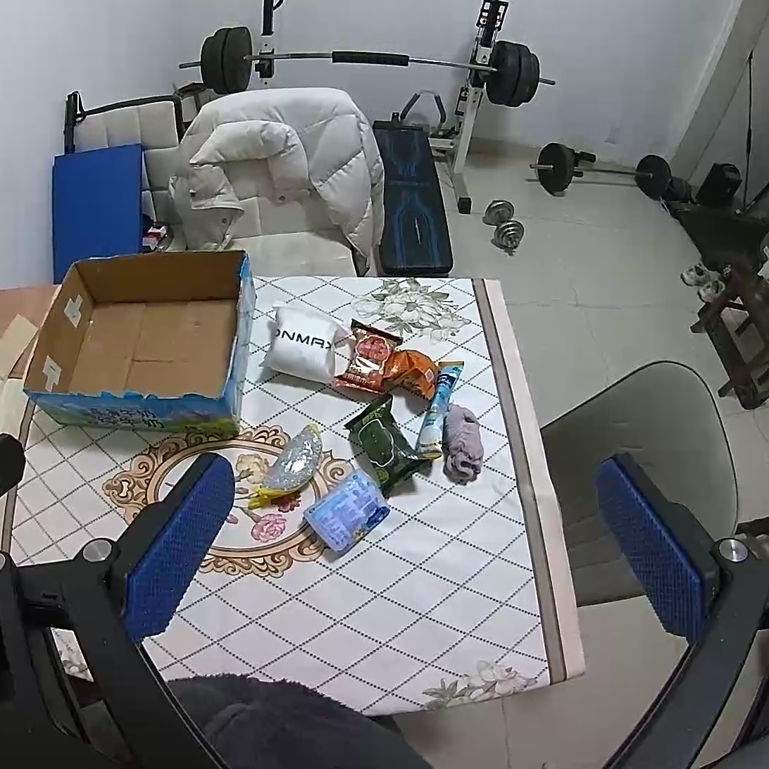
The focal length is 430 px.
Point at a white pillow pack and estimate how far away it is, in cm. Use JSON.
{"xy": [303, 347], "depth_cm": 60.8}
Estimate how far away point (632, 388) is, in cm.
69.5
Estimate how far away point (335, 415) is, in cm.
60.8
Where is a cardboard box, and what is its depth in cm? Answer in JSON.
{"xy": [142, 338], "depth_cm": 62.4}
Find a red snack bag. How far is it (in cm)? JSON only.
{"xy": [373, 347], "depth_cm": 64.5}
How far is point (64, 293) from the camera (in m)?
0.542
